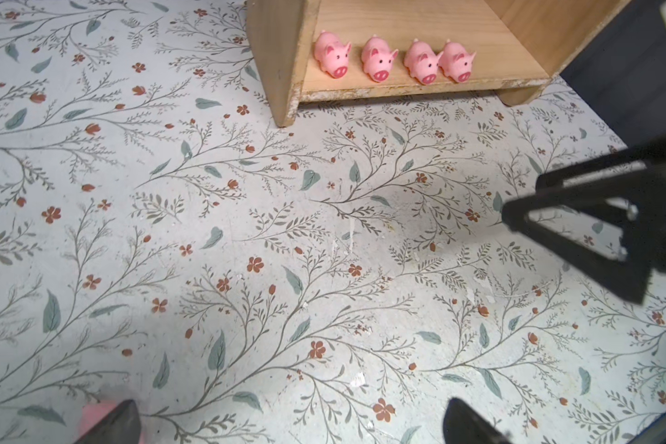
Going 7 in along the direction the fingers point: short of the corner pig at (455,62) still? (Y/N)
Y
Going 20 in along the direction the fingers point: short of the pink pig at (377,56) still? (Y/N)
N
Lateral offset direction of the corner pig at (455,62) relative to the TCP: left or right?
right
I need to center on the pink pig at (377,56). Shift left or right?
right
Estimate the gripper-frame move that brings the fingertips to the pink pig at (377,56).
right by 3.9 in, up by 4.2 in, forward by 12.8 in
